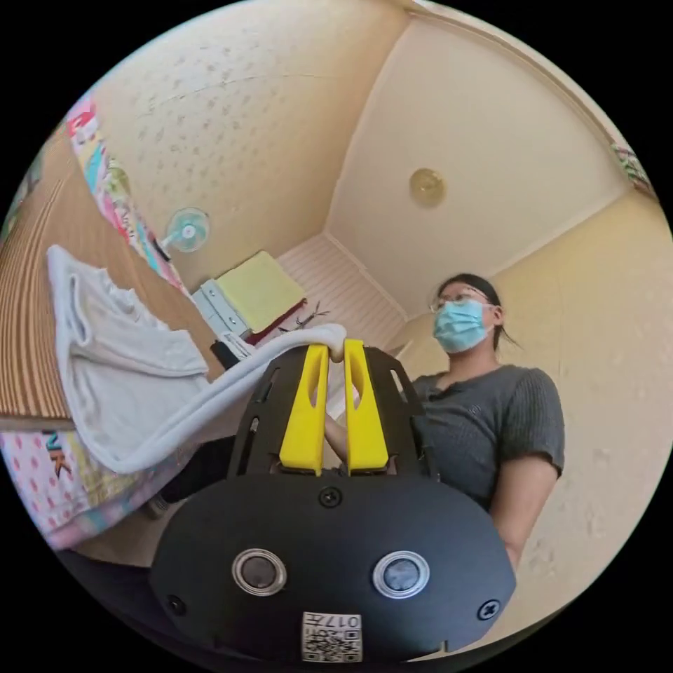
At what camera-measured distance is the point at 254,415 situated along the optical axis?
7.4 cm

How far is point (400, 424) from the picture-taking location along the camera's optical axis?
0.239ft

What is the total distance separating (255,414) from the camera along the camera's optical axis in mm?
75

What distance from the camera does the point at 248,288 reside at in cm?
245.2

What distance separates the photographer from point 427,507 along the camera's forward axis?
0.136ft

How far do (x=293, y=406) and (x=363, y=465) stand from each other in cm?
3.7

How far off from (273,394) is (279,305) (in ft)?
8.80

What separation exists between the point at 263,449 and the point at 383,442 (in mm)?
44

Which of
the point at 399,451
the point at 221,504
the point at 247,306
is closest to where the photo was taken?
the point at 221,504

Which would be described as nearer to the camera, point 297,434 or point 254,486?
point 254,486

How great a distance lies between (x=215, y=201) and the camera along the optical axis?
1.37 m

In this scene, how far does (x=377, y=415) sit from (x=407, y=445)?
0.057 ft

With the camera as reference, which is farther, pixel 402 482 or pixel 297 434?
pixel 297 434

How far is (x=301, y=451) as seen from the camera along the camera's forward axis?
6.4cm

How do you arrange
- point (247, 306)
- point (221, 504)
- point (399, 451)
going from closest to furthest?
point (221, 504), point (399, 451), point (247, 306)

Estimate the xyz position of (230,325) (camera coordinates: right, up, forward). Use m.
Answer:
(-1.345, 0.226, 2.230)

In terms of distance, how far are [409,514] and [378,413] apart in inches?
1.62

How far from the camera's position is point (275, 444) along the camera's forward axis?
6.5cm

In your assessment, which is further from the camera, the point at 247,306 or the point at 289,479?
the point at 247,306

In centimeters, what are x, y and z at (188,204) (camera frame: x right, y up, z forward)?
(-133.6, 122.8, 116.4)

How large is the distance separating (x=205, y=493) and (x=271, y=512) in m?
0.02

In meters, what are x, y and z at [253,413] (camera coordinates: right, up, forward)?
(-0.036, -0.029, 0.074)

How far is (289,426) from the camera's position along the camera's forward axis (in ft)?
0.23
